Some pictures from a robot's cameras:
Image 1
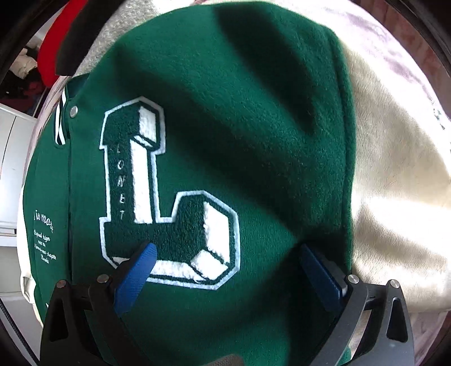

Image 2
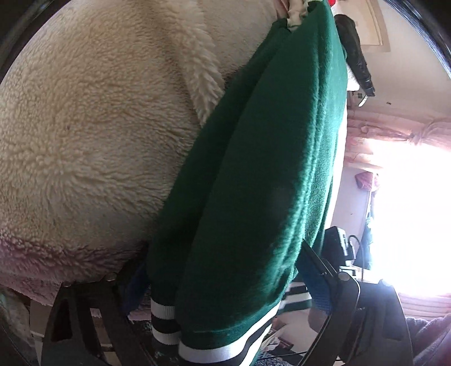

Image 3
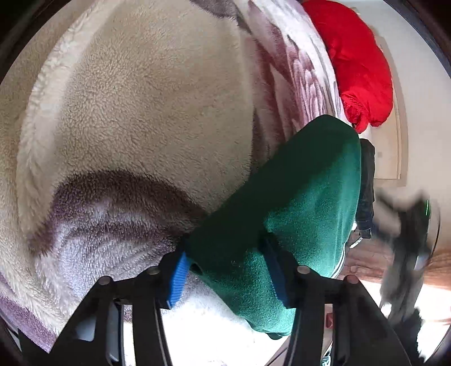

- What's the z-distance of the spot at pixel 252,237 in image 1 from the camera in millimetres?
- ~102mm.
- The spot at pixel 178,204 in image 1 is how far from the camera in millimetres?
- ~110mm.
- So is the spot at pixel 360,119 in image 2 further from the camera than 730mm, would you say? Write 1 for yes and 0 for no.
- 1
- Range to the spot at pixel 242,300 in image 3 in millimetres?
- ~102mm.
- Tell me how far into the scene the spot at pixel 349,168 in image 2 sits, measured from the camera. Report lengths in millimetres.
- ~1287mm.
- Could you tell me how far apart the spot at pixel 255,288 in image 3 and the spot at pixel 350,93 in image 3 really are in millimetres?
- ~955mm.
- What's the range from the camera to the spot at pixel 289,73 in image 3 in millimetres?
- ~244mm.
